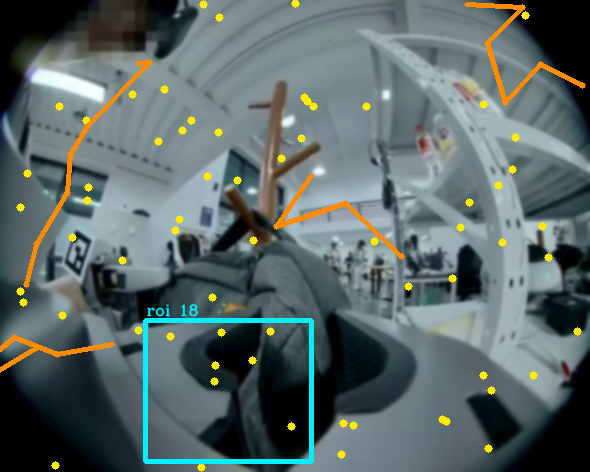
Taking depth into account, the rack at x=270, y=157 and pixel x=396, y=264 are 25.6 in apart.
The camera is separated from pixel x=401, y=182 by 16.8 in.
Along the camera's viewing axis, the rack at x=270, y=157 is 9.4 in out.
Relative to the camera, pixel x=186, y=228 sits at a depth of 92.5 in.
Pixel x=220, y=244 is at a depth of 7.9 in.
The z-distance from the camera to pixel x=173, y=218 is 83.8 in.
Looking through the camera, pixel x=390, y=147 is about 23.2 in away.
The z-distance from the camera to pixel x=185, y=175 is 70.6 in.
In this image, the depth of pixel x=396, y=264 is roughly 21.5 in.
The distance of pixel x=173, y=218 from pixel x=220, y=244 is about 116.6 in.
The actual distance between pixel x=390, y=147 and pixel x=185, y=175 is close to 104.2 in.
